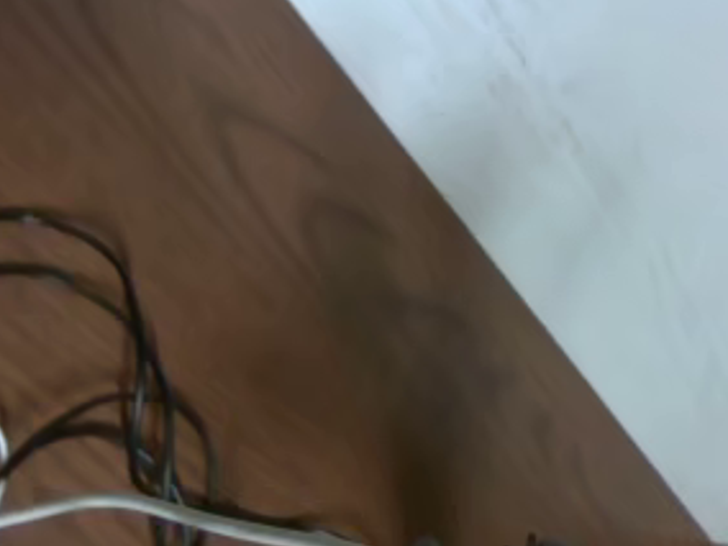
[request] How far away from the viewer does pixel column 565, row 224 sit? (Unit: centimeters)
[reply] About 65 centimeters
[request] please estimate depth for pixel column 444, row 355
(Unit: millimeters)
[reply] About 682 millimeters
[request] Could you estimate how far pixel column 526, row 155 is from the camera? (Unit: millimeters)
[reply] About 608 millimeters
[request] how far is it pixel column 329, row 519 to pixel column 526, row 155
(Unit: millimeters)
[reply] About 296 millimeters
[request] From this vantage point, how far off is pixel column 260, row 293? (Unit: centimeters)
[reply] About 55 centimeters
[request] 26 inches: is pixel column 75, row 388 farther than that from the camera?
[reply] No
